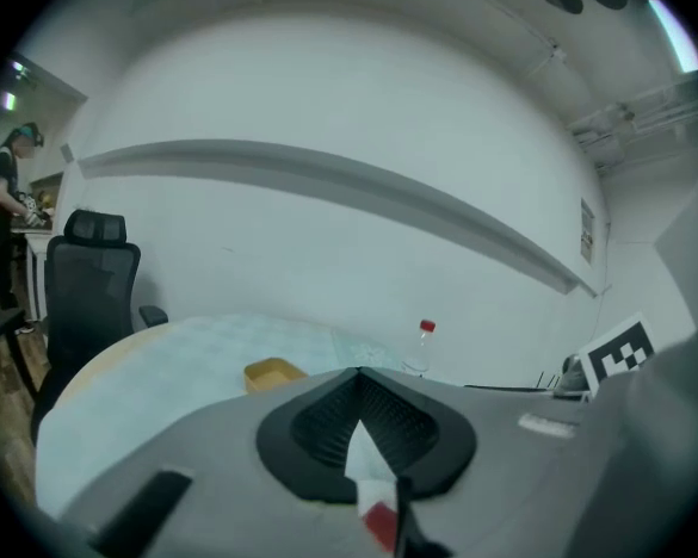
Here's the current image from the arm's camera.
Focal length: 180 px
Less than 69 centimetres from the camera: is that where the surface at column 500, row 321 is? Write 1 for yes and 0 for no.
0
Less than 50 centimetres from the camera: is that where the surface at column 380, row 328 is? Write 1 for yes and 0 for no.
0
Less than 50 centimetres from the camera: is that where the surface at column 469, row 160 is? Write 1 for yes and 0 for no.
0
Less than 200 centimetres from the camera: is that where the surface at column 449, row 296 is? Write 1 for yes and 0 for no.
1
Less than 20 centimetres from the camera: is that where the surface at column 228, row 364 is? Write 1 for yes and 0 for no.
0
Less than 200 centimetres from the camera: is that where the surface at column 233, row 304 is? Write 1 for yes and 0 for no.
1
